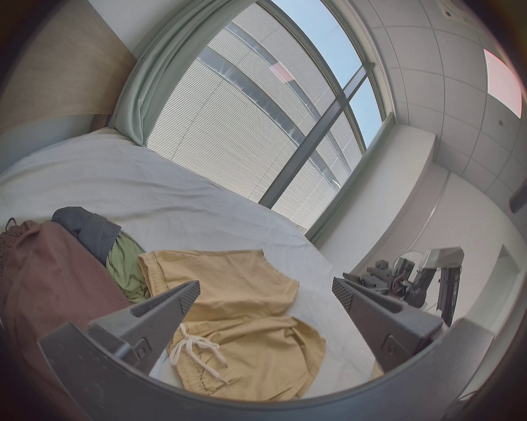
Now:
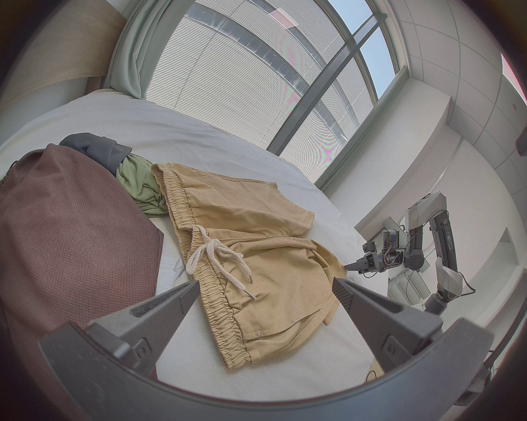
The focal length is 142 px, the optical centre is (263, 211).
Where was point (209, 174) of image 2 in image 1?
[193, 253]
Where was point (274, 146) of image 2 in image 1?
[267, 198]
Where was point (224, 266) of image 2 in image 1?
[201, 356]
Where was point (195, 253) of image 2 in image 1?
[177, 346]
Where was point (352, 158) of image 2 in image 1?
[343, 206]
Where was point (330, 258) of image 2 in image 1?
[310, 332]
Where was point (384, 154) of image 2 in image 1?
[375, 201]
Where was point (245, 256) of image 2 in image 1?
[222, 343]
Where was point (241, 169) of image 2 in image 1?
[229, 236]
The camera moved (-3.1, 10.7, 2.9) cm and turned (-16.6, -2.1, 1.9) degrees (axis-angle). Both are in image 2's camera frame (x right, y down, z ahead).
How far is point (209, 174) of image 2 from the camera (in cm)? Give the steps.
In image 1: (193, 253)
Lens distortion: too large to triangulate
Estimated depth ≈ 33.9 cm
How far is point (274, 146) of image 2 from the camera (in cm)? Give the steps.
In image 1: (267, 198)
Lens distortion: small
Without the rotation = (267, 198) rotated by (16.6, 2.1, -1.9) degrees = (272, 154)
Parallax in y = 154 - 146 = 8 px, too small to triangulate
Estimated depth ≈ 144.7 cm
